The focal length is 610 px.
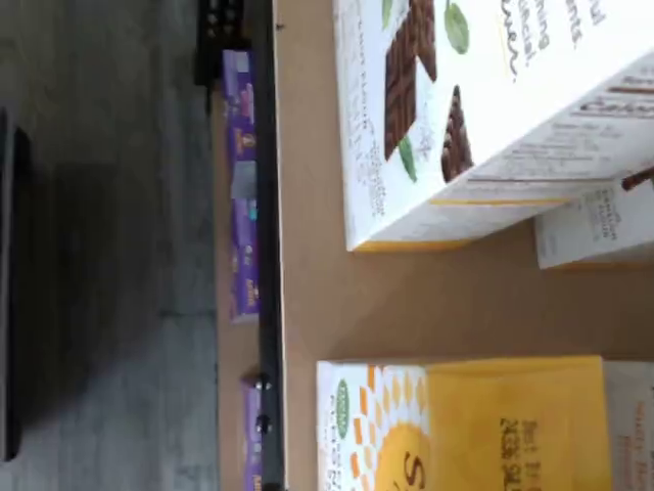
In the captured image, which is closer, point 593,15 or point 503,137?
point 593,15

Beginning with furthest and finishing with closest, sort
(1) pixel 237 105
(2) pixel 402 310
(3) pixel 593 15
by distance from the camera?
1. (1) pixel 237 105
2. (2) pixel 402 310
3. (3) pixel 593 15

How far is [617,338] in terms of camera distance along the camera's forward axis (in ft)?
0.978

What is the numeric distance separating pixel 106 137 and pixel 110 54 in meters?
0.143

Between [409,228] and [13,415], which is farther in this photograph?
[13,415]

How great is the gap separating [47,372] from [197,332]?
0.727ft

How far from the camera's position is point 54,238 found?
3.120 ft

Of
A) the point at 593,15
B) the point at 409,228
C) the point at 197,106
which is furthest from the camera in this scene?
the point at 197,106

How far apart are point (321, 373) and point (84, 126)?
2.862 feet

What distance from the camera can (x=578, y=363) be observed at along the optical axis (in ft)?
0.476

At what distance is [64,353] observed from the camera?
0.927 m

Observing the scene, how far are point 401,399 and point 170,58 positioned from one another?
1.006 metres

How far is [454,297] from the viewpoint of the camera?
0.931 feet

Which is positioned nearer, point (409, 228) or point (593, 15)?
point (593, 15)

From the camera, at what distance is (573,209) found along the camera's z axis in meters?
0.267

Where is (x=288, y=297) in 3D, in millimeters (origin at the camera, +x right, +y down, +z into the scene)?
(-21, 18, 268)

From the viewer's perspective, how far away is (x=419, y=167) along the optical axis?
0.604 ft

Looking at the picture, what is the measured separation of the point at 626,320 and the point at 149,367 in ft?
2.593

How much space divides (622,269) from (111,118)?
0.892 m

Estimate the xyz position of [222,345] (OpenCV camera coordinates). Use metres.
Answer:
(-0.167, 0.130, 0.905)

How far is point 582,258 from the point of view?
264 millimetres

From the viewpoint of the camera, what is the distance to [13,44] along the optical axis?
3.236 ft

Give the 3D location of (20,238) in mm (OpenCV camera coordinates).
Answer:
(-478, -27, 943)
